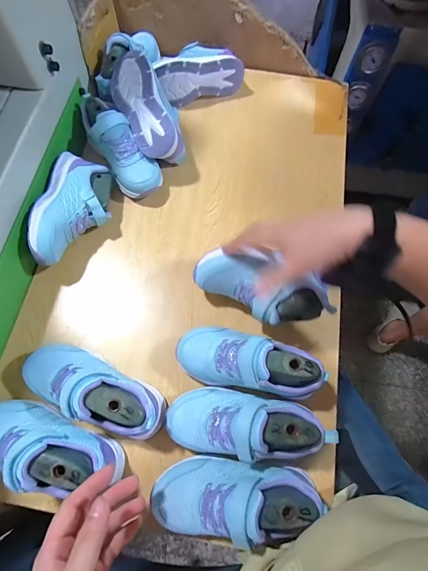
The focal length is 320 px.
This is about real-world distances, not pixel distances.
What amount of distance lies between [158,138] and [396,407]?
1188 millimetres

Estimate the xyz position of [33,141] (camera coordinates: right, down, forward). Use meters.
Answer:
(-0.249, -0.199, 0.447)

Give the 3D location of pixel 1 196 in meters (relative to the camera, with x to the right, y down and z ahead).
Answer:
(-0.270, -0.113, 0.411)

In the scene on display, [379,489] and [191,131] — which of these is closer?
[379,489]

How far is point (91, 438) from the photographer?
386mm

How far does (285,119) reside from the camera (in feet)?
2.04

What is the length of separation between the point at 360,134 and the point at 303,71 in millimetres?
657

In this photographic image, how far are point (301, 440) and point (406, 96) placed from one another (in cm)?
116.7

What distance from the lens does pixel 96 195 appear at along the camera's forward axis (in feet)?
1.61

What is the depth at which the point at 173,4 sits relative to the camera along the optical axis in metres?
0.60

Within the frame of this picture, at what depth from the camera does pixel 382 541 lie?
29.0cm

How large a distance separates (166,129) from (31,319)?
1.151 ft

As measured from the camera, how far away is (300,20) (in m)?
1.86

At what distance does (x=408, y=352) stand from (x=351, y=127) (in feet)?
2.67

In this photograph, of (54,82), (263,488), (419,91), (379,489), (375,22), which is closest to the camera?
(263,488)

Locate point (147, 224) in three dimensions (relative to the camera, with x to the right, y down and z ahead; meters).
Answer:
(-0.111, -0.101, 0.537)

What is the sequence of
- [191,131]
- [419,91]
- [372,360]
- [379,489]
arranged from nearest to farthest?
[379,489]
[191,131]
[419,91]
[372,360]

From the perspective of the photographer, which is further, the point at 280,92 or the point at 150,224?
the point at 280,92

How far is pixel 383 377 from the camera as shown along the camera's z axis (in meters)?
1.19

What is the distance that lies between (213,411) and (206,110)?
0.54 metres

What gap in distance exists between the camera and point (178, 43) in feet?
2.17

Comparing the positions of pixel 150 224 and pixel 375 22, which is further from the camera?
pixel 375 22

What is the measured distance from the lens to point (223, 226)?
0.53 metres
